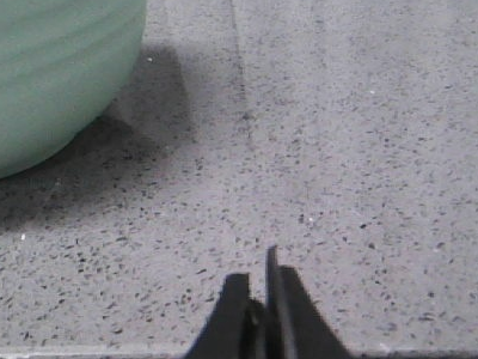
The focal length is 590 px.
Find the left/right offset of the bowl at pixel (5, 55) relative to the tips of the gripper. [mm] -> left by 89 millimetres
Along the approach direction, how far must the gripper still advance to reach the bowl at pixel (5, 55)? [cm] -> 10.5 centimetres
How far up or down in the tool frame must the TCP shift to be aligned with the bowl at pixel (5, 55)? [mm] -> up by 31 millimetres
